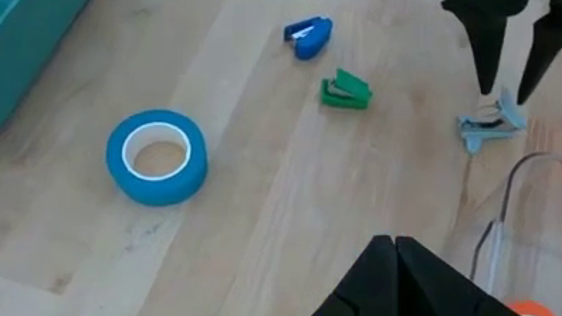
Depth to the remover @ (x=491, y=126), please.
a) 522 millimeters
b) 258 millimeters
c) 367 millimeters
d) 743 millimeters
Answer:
c
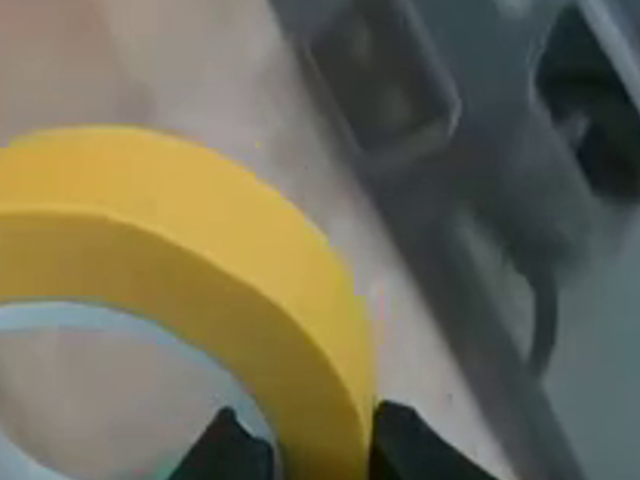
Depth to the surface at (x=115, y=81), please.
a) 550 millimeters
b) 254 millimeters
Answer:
b
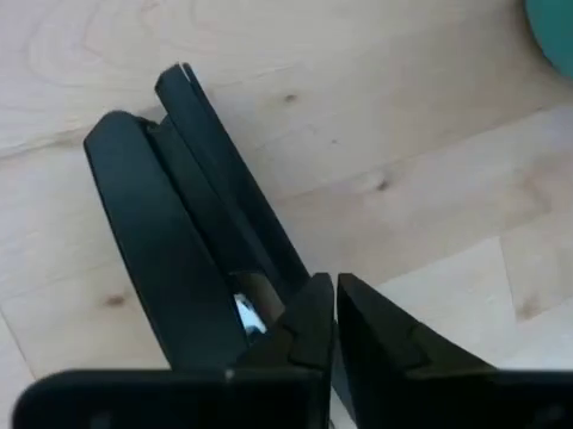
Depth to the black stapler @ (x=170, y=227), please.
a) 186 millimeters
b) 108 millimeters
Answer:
b
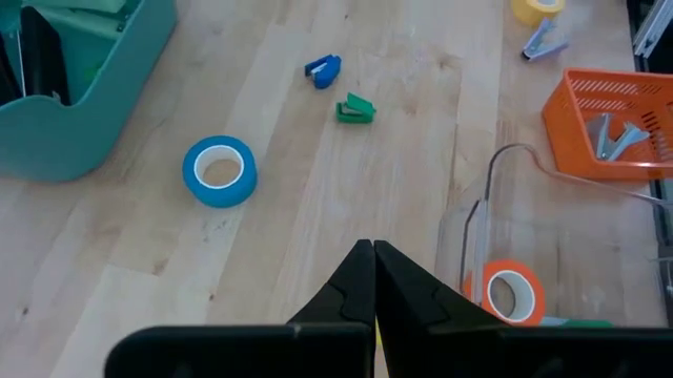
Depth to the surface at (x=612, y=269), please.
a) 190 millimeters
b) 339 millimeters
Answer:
b
